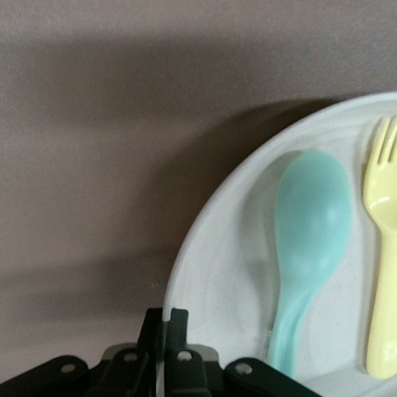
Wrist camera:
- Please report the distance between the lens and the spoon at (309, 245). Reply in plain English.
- Estimated at 161 millimetres.
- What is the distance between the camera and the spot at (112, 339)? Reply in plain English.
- 175 millimetres.
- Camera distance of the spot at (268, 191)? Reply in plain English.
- Roughly 167 millimetres.
